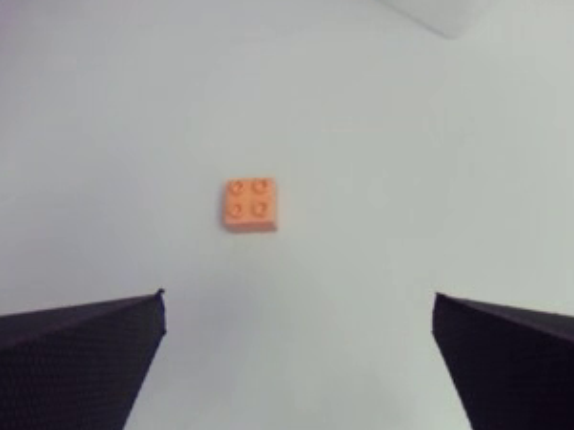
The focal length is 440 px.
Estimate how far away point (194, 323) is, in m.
0.265
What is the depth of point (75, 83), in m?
0.371
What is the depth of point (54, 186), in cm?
32.0
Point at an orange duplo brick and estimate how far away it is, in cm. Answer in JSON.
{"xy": [251, 193], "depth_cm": 29.1}
